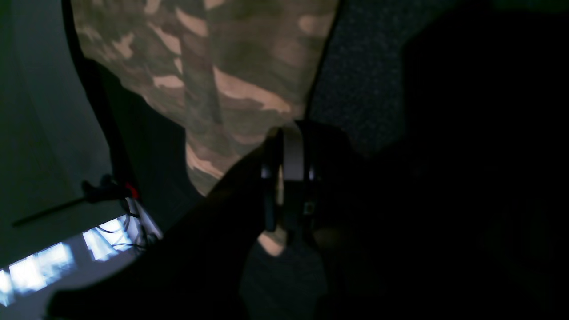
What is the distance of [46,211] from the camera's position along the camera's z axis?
60.8 centimetres

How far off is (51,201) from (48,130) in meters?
0.190

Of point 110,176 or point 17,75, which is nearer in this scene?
point 17,75

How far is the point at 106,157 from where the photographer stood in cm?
65.0

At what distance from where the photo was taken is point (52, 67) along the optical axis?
1.692 feet

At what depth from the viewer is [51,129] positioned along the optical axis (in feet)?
1.836

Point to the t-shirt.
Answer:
(213, 66)

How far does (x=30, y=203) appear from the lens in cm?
58.7

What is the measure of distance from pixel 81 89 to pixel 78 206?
32.1 cm

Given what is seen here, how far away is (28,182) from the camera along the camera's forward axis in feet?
1.870

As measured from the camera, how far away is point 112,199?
58.1 centimetres

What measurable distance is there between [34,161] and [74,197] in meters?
0.126

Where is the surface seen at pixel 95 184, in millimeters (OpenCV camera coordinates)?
(-534, 61, 659)

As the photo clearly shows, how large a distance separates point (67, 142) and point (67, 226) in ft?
0.807

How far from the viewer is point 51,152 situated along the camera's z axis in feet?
1.895

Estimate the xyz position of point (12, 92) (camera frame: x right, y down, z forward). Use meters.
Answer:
(-0.584, -0.148, 0.496)
